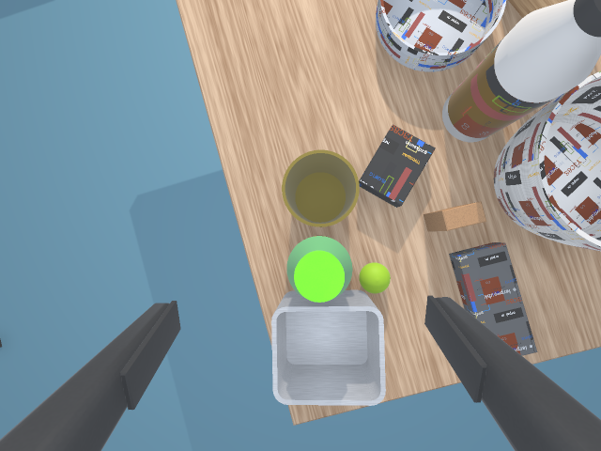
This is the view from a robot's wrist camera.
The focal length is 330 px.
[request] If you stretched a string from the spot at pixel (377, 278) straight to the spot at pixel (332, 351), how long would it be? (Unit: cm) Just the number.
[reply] 9.2
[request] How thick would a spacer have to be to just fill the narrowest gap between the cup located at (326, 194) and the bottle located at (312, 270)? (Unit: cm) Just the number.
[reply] 0.7
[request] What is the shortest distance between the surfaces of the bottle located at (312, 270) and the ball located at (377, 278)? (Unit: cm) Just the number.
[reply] 1.8
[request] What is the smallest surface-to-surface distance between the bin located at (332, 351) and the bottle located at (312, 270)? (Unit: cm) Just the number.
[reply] 0.9
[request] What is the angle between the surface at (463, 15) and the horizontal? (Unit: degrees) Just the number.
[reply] 0
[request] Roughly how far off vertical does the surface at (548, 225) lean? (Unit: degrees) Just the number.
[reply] 4
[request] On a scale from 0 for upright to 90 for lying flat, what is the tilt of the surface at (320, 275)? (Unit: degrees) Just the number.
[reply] 90
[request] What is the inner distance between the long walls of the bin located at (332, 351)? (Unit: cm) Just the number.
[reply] 7.0
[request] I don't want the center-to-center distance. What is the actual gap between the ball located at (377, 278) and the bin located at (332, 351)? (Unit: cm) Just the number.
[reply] 0.3
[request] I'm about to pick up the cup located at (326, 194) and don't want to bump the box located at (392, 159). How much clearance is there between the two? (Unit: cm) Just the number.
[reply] 1.0
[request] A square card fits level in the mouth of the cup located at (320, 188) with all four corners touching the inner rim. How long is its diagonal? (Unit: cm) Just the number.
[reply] 5.9
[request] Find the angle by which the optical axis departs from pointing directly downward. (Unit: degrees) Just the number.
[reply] 4
